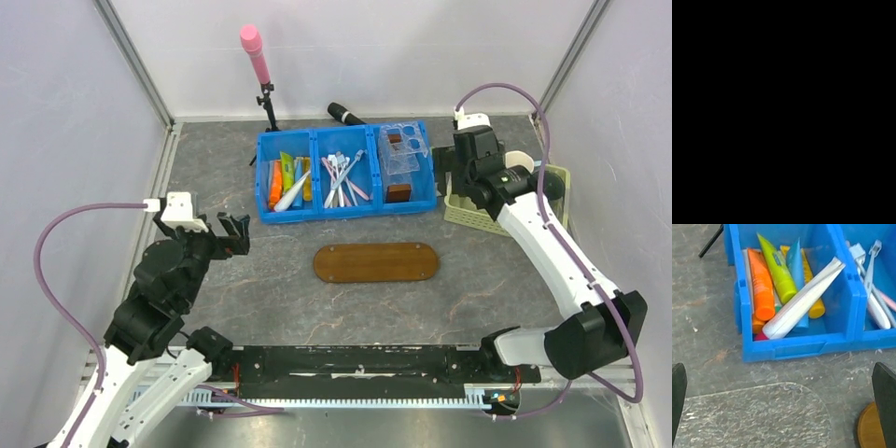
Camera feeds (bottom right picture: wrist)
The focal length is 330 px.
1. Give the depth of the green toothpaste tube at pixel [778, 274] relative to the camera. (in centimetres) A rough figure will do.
About 48 cm.
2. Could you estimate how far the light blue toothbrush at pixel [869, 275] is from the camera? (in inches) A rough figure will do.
About 21 in.
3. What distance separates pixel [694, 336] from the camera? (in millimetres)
About 474 mm.
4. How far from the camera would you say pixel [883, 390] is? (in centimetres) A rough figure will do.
About 13 cm.
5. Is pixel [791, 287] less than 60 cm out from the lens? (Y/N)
Y.
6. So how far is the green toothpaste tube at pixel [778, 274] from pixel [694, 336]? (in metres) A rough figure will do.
About 0.15 m.
